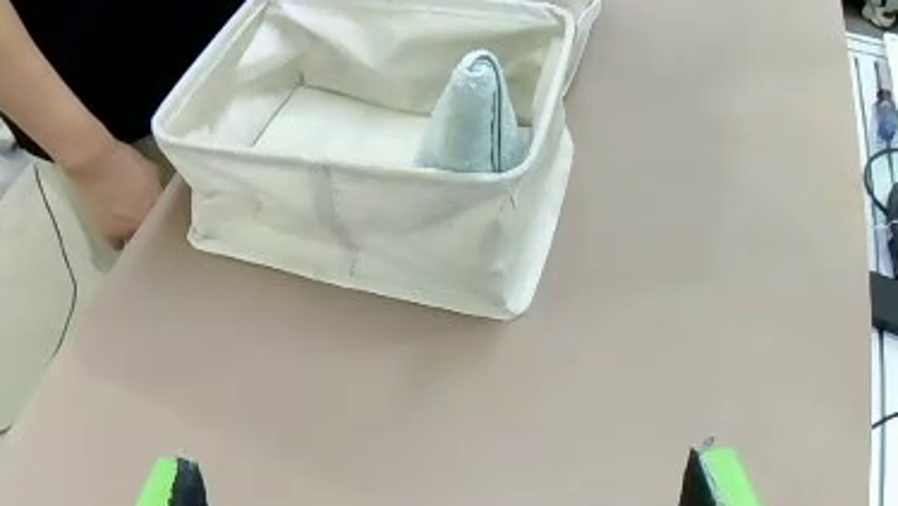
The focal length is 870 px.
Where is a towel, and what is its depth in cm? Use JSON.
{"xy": [470, 135], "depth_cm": 52.8}
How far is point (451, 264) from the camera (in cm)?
60.7
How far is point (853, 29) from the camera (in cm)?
235.5
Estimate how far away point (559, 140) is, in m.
0.702
